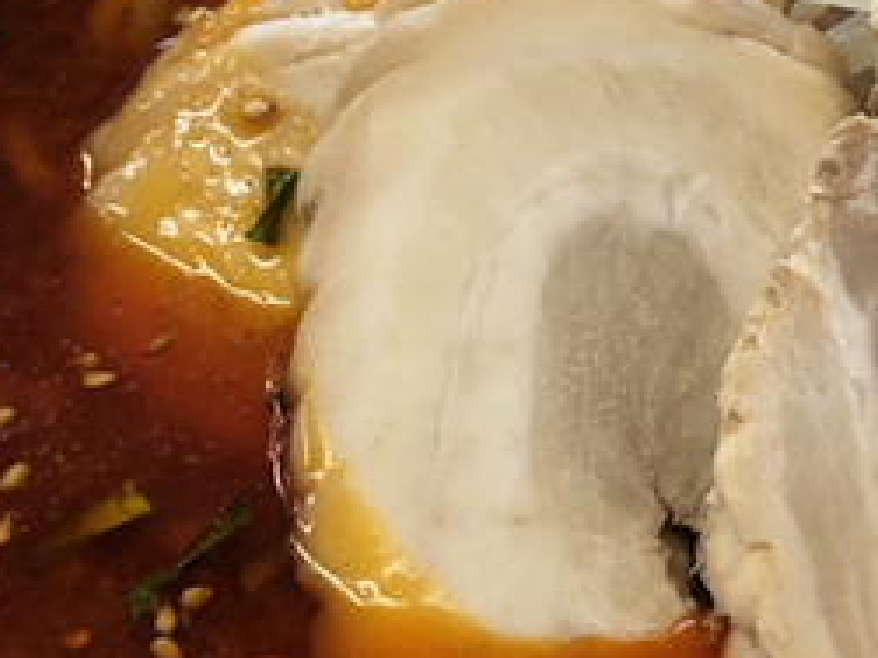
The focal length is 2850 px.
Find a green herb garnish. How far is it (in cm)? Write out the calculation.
Position in the image: (187, 561)
Opposite edges: (127, 617), (250, 502)
Span in the image = sqrt((250 - 127)**2 + (617 - 502)**2) = 168 px
Real span ~ 1.6 cm
Distance = focal length * real span / span in the image = 2850 * 1.6 / 168 = 27.1 cm
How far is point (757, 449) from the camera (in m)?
0.249
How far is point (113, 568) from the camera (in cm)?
27.8
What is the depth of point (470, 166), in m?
0.276
